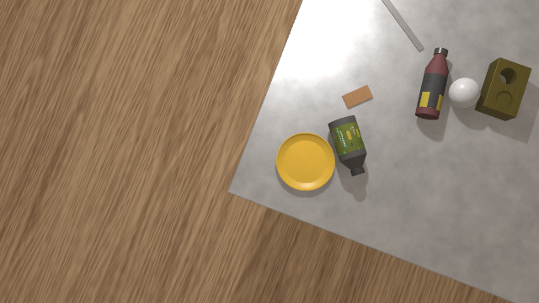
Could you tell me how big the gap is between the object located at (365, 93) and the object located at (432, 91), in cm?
9.9 cm
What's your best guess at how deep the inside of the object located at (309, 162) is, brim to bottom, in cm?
0.9 cm
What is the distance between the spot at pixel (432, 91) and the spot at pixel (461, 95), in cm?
6.2 cm
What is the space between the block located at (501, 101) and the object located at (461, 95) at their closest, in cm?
1.0 cm
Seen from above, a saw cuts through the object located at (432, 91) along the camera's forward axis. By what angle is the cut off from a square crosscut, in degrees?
76°
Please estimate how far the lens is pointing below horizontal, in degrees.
84°
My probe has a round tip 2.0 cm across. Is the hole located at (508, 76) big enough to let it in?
Yes
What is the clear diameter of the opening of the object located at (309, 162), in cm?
12.8 cm
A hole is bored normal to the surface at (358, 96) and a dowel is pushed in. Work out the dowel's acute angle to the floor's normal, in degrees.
0°
